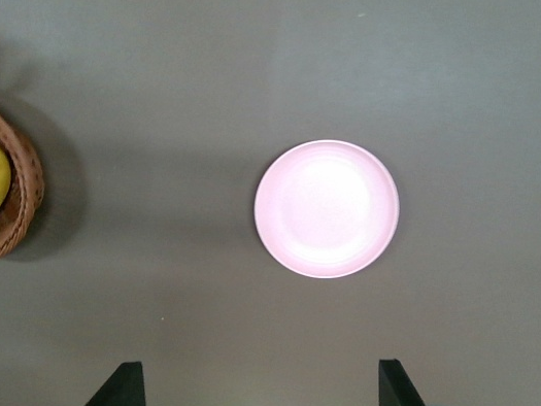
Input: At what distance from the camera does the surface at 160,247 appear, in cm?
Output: ~60.6 cm
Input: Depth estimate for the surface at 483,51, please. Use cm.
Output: ~51.0 cm
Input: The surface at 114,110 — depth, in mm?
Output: ~567 mm
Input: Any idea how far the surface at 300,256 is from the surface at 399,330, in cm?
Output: ~20.1 cm
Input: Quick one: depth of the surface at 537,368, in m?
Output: ~0.600 m
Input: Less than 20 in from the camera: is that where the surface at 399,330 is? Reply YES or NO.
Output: NO
